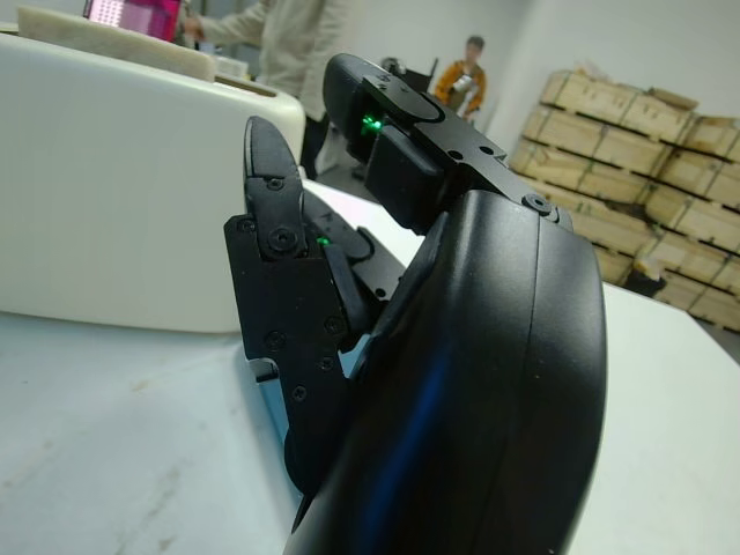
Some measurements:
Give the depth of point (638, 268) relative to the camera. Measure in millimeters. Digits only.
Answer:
2567
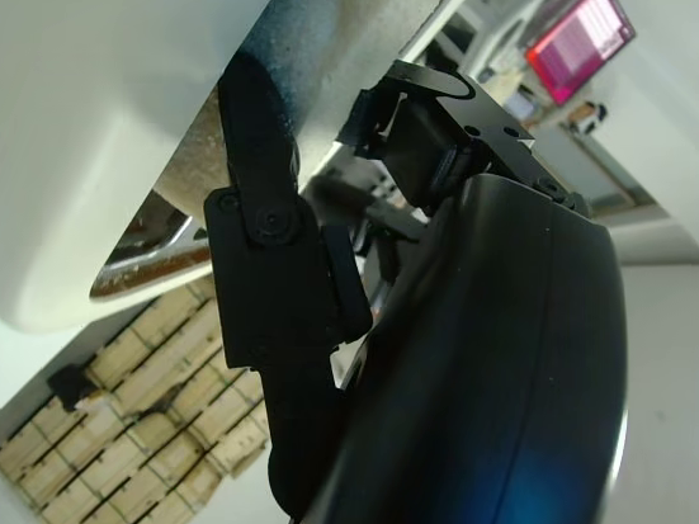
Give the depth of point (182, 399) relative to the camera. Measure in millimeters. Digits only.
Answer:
2811
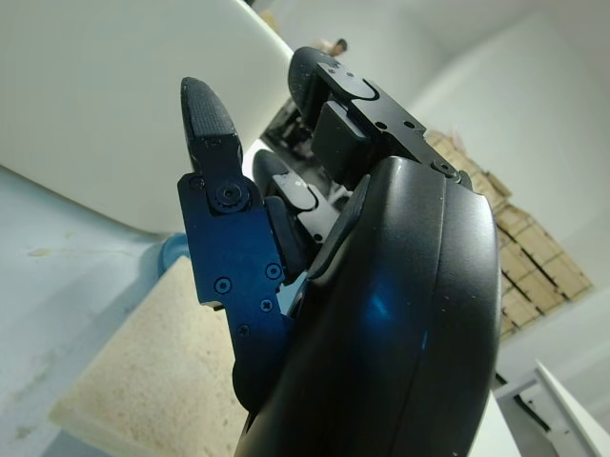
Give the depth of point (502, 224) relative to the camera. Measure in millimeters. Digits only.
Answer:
2640
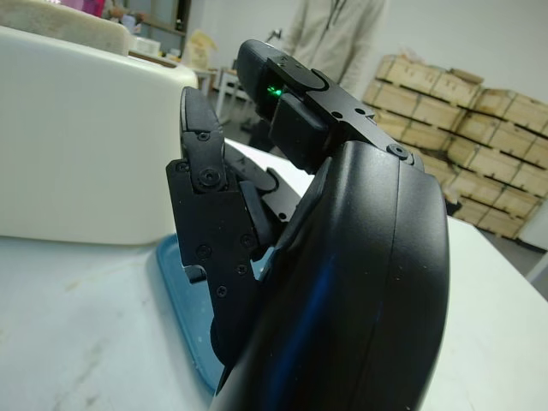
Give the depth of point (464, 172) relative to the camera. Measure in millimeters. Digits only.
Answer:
2575
